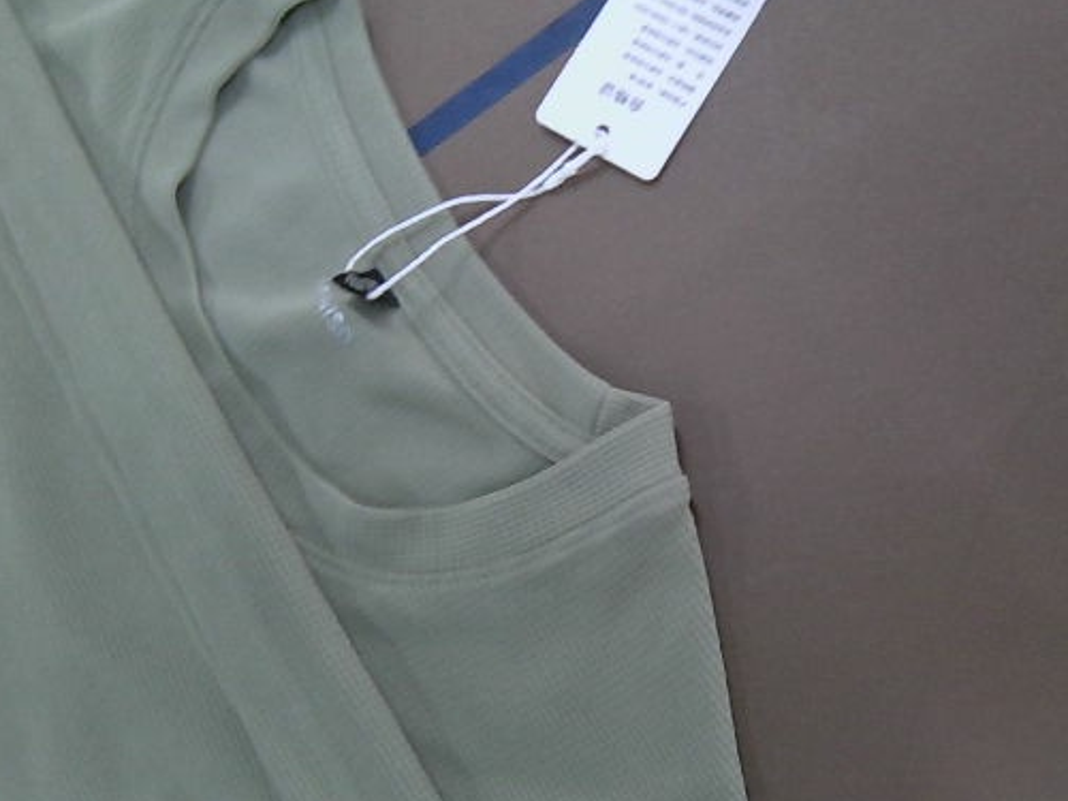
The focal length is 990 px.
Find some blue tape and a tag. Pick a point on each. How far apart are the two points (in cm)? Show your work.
Blue tape: pixel (567, 30), depth ≈ 27.9 cm
Tag: pixel (637, 80), depth ≈ 27.2 cm
Offset in the image plane ≈ 2.6 cm
Depth offset = 27.9 - 27.2 = 0.7 cm
Distance = √(offset in the image plane² + depth offset²) = √(2.6² + 0.7²) = 2.7 cm
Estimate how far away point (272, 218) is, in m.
0.292
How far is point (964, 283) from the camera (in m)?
0.251
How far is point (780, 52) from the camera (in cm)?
26.7
